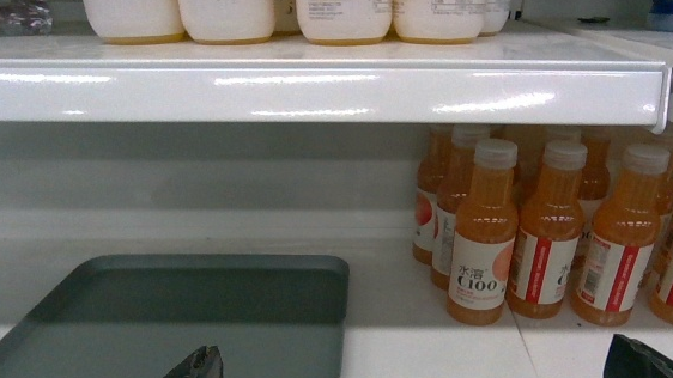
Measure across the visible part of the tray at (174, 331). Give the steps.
Physical span: about 34.9 cm
Edge pixels: (11, 331), (343, 331)
Span in the image = 343 - 11 = 332 px
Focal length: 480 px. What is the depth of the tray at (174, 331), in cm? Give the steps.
Depth = focal length * physical span / span in the image = 480 * 34.9 / 332 = 50.5 cm
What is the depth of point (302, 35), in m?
0.36
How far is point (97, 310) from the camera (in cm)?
54.2
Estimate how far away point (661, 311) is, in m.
0.53
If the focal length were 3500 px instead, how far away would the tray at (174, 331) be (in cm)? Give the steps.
Depth = focal length * physical span / span in the image = 3500 * 34.9 / 332 = 367.9 cm
